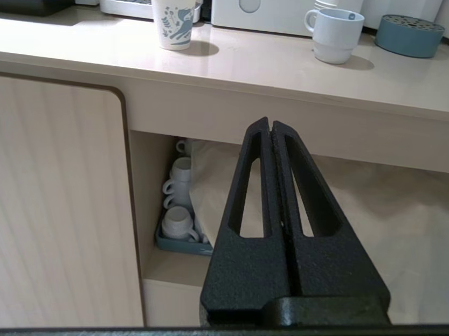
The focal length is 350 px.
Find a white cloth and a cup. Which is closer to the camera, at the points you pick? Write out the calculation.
White cloth: at (420, 212), depth ≈ 73.1 cm
Cup: at (337, 29), depth ≈ 54.1 cm
Depths: 54.1 < 73.1
Closer: cup
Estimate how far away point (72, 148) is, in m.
0.55
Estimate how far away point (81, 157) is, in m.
0.56
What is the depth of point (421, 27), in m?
0.68
